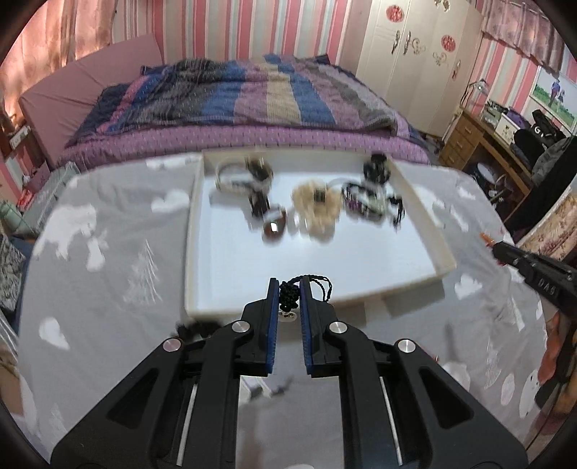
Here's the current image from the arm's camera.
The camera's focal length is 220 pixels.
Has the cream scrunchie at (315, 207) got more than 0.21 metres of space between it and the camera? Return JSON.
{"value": true}
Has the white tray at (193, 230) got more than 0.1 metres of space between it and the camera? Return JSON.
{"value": true}
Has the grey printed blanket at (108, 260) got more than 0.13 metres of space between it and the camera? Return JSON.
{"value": true}
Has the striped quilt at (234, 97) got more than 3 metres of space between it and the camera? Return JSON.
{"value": false}
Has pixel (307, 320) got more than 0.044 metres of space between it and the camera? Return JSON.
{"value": true}
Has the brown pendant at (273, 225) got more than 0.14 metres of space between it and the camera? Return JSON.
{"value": true}
